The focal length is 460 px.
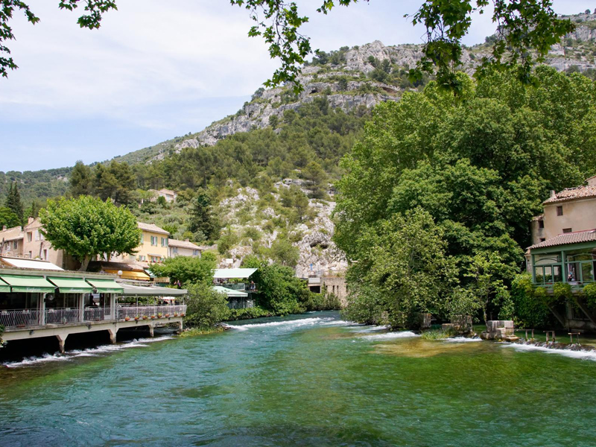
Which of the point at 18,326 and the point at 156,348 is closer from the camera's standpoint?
the point at 18,326

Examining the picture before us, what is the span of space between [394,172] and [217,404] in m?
29.6

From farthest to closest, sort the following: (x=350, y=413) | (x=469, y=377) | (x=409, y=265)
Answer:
(x=409, y=265), (x=469, y=377), (x=350, y=413)

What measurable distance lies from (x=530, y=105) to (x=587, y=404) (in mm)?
28332

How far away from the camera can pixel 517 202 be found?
30627 millimetres

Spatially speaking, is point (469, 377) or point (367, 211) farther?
point (367, 211)

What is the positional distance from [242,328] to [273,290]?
722 inches

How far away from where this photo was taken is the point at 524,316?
28304mm

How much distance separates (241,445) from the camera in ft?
32.4

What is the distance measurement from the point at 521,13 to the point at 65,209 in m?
41.8

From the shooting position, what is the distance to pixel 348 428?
10.9 m

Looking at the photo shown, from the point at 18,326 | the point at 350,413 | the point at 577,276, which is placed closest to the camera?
the point at 350,413

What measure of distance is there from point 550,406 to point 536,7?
1013cm

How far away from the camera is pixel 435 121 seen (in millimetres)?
37955

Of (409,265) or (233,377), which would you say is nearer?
(233,377)

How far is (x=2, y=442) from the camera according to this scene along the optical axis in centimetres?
1018

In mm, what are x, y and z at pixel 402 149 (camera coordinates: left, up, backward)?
(-9224, 6538, -40517)

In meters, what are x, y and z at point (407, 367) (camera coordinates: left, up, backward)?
(-4.36, -5.73, -18.24)

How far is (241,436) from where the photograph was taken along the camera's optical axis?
1048 centimetres

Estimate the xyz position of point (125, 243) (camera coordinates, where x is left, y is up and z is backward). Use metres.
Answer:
(16.12, -1.85, -42.51)

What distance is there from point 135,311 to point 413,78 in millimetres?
28692

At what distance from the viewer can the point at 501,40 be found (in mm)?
7464

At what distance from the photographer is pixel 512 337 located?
79.9 feet
